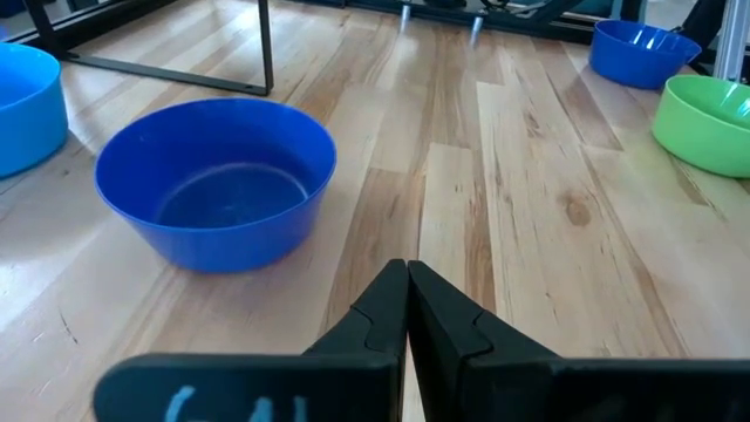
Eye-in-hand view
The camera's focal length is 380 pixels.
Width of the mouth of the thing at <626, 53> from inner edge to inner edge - 10.4 centimeters
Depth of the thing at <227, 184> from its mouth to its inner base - 4.3 centimeters
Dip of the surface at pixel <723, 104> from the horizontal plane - 66°
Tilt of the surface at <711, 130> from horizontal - 75°
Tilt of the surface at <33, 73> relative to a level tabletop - 72°
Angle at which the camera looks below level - 43°
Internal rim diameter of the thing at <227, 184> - 10.9 centimeters
